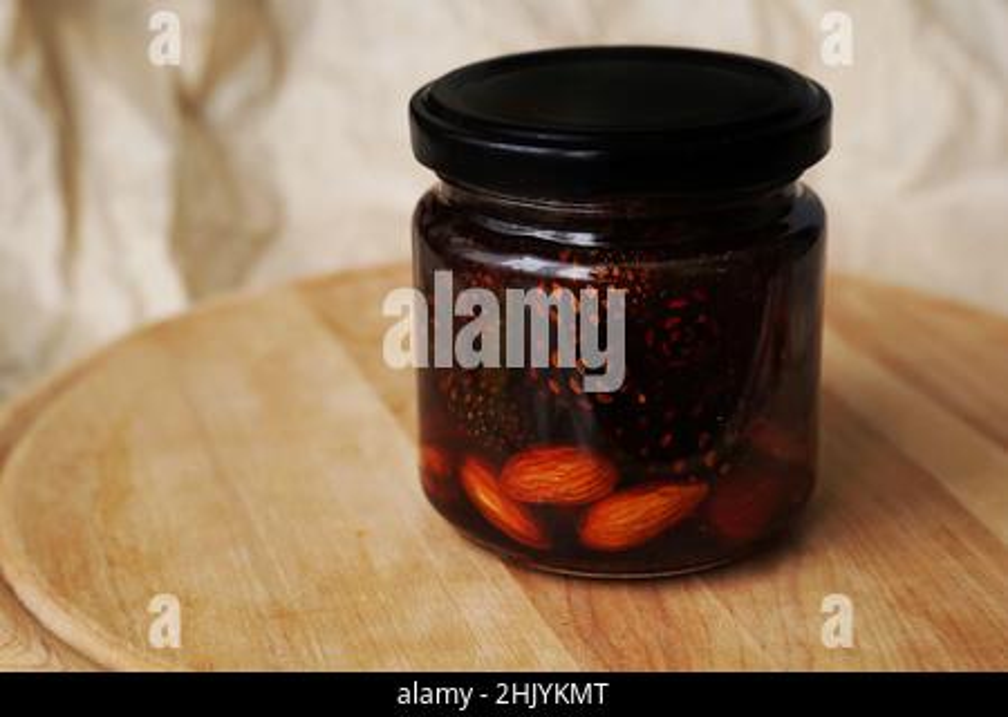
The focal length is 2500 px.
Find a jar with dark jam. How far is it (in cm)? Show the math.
Pixel: (621, 303)
Endpoints: (617, 572), (621, 48)
Span in pixels = sqrt((621 - 617)^2 + (572 - 48)^2) = 524 px
Actual span ≈ 8.7 cm
Distance = focal length * actual span / span in pixels = 2500 * 8.7 / 524 = 41.5 cm
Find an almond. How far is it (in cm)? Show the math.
Pixel: (639, 514)
Endpoints: (581, 536), (706, 487)
Span in pixels = sqrt((706 - 581)^2 + (536 - 487)^2) = 134 px
Actual span ≈ 2.2 cm
Distance = focal length * actual span / span in pixels = 2500 * 2.2 / 134 = 41.0 cm
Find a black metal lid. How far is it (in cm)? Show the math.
Pixel: (621, 124)
Endpoints: (411, 124), (827, 119)
Span in pixels = sqrt((827 - 411)^2 + (124 - 119)^2) = 416 px
Actual span ≈ 6.8 cm
Distance = focal length * actual span / span in pixels = 2500 * 6.8 / 416 = 40.9 cm
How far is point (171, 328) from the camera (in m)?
0.549
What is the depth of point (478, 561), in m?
0.440
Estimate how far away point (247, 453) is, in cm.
48.6
